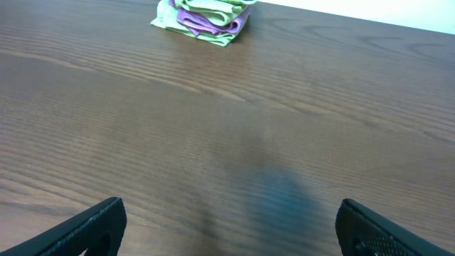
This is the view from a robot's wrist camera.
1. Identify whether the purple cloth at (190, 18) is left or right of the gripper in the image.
The answer is left.
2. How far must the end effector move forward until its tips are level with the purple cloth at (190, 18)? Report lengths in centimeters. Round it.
34 cm forward.
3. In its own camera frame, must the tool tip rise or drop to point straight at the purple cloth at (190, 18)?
Camera frame says up.
